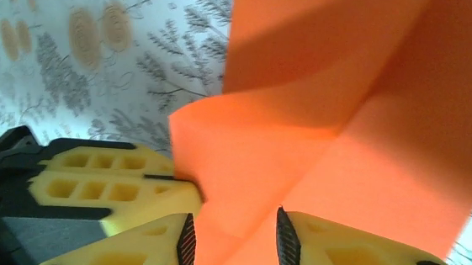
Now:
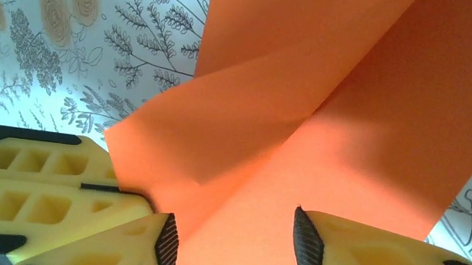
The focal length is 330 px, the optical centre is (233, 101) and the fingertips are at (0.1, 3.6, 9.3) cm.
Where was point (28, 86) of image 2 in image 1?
[53, 107]
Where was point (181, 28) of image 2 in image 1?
[219, 56]
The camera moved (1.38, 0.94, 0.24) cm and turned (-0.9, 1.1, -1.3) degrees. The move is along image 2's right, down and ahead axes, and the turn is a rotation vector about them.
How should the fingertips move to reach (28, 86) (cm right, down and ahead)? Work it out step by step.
In image 1: (53, 107)
Lens distortion: small, but there's too little parallax to triangulate reliably
Estimated depth ~ 27.2 cm
Right of the camera ~ -17.1 cm
Down from the camera ~ -1.3 cm
Offset = (right, down, depth) - fingertips = (-17.1, -1.3, 27.2) - (0.1, 3.6, 9.3) = (-17.2, -4.9, 17.9) cm
Would the fingertips close on that exact spot? no
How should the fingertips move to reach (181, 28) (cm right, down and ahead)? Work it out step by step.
In image 1: (219, 56)
Lens distortion: small
Corrected for the turn = (219, 56) rotated by (0.9, -1.1, 1.3) degrees = (214, 50)
Shift in x = 214 - 181 = 33 px
Pixels from centre = 214 - 233 = -19 px
Depth = (focal length * move right - pixels from centre * move ahead) / shift = (330 * 1.38 - (-19) * 0.24) / 33 = (455.4 - (-4.56)) / 33 = 459.96 / 33 = 13.9 cm
Right of the camera = (x - centre x) * depth / focal length = (181 - 233) * 13.9 / 330 = -2.2 cm
Down from the camera = (y - centre y) * depth / focal length = (28 - 101) * 13.9 / 330 = -3.1 cm
Offset = (right, down, depth) - fingertips = (-2.2, -3.1, 13.9) - (0.1, 3.6, 9.3) = (-2.3, -6.7, 4.6) cm
Would the fingertips close on that exact spot? no
